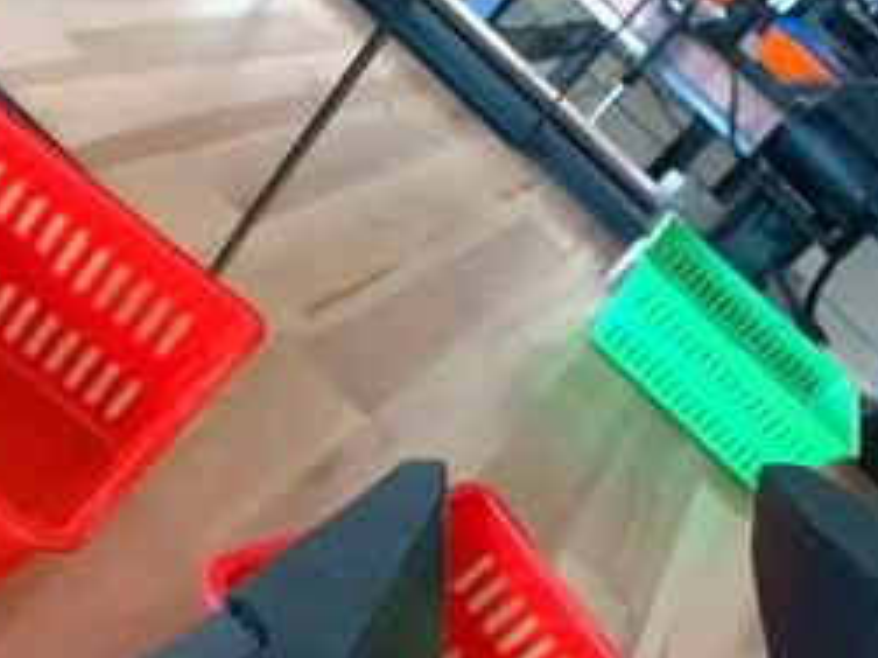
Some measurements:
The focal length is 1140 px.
Query: Turning the image 90 degrees clockwise, in which half would the green basket near (708, 348) land, top or bottom?
Result: Bottom
Query: Which side border of the image, left or right, has more space between it and the green basket near (708, 348)?
Result: Left
